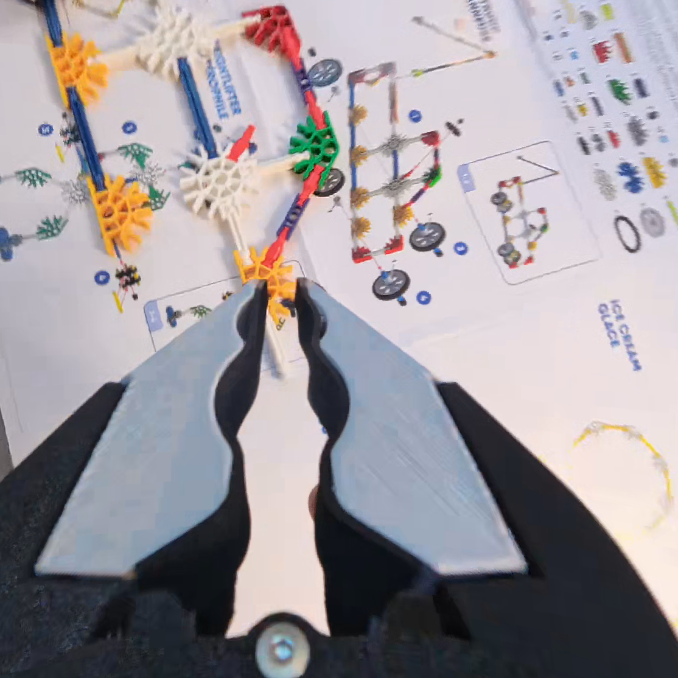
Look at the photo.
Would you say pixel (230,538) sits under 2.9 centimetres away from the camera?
No
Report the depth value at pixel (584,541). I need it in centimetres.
7.1 centimetres
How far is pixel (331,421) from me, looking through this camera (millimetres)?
111 millimetres
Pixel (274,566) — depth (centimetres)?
20.1 centimetres
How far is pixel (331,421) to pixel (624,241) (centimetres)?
21.1 centimetres
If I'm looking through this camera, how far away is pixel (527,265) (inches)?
9.6 inches
